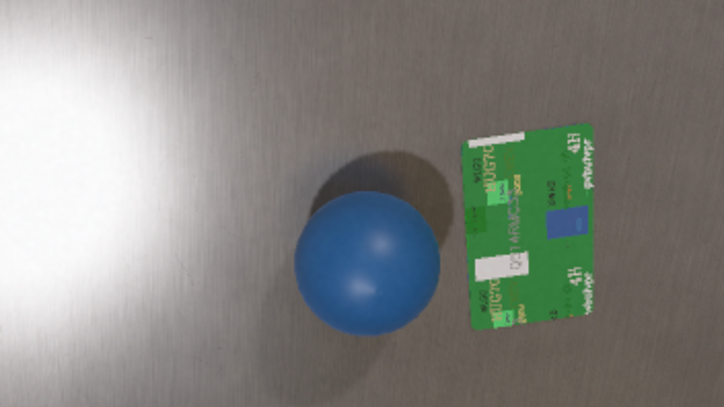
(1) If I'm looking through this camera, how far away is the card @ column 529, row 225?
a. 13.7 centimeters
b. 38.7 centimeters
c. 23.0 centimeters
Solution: b.
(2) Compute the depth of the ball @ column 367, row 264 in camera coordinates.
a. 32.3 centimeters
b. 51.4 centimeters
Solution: a.
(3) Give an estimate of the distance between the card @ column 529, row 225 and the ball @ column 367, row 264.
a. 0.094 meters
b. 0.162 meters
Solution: a.
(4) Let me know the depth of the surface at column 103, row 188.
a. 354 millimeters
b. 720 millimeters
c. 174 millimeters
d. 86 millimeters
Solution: a.
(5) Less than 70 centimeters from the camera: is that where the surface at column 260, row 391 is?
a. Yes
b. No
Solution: a.
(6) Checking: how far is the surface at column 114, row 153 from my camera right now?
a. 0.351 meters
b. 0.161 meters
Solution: a.
